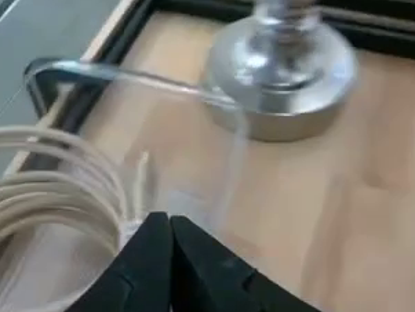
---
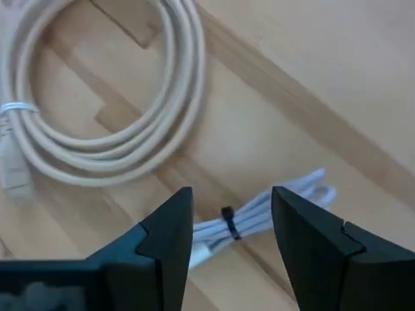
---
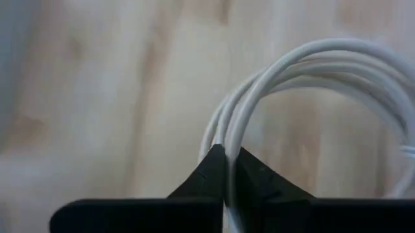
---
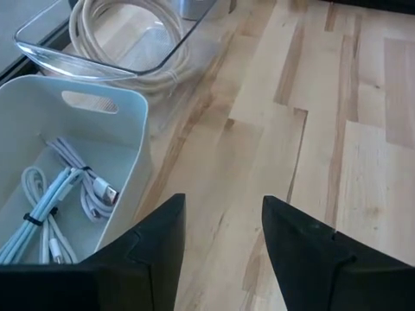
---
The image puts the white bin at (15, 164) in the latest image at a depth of 0.261 m.
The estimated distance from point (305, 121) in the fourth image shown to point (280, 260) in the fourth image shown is 0.267 m.
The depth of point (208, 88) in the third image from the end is 0.169 m.
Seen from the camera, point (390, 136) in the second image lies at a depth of 0.144 m.
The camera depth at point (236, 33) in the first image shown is 0.407 m.
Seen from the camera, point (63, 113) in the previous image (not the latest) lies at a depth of 0.173 m.
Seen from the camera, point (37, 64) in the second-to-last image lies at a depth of 0.181 m.
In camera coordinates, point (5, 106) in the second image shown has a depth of 0.178 m.
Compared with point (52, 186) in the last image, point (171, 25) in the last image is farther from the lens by 0.141 m.
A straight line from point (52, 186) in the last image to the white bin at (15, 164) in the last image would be 0.061 m long.
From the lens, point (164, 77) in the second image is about 0.163 m away.
